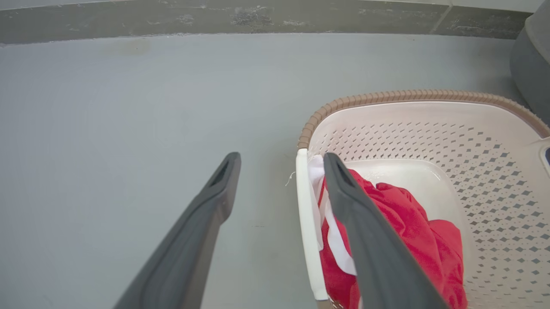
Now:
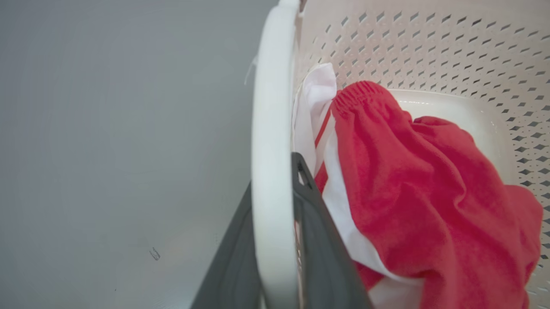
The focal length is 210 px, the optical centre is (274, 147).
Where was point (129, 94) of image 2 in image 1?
[115, 205]
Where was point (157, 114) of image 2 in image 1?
[148, 228]
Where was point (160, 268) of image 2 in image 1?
out of view
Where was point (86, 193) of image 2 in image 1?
out of view
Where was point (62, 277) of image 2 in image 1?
out of view
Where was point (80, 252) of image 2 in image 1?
out of view
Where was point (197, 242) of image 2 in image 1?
out of view
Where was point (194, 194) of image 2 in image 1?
out of view
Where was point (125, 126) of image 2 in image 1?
[110, 249]
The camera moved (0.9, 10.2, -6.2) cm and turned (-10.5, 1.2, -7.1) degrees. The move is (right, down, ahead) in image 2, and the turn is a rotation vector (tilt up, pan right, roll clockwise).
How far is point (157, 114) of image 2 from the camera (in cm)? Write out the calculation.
Same point in image 1: (148, 228)
Lens distortion: small
With the camera's turn undone = (148, 228) rotated by (10.5, -1.2, 7.1) degrees = (141, 172)
Shift in y = 172 − 114 = 58 px
Pixels from centre = 172 − 147 = 25 px
Depth = (focal length × move down − pixels from centre × move ahead) ÷ shift = (210 × 10.2 − 25 × (-6.2)) ÷ 58 = (2142 − (-155)) ÷ 58 = 2297 ÷ 58 = 39.6 cm
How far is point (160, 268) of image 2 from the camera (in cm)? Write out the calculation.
Same point in image 1: out of view, so can't triangulate
Estimated depth ≈ 31.7 cm
